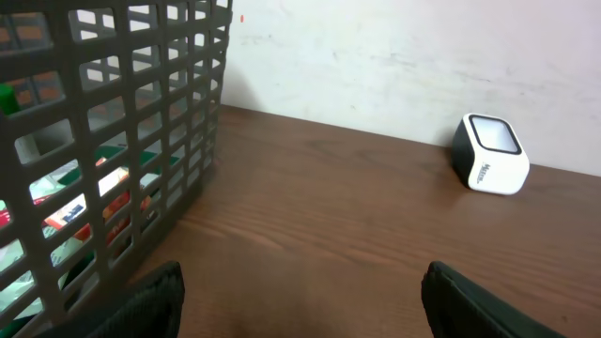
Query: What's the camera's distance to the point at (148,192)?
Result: 0.250 meters.
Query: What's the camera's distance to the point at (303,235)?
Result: 0.345 meters.
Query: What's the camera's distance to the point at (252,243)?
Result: 0.325 meters.
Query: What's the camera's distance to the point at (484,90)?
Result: 0.546 meters.
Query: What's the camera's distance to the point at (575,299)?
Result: 0.322 meters.
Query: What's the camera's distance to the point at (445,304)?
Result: 0.081 meters.
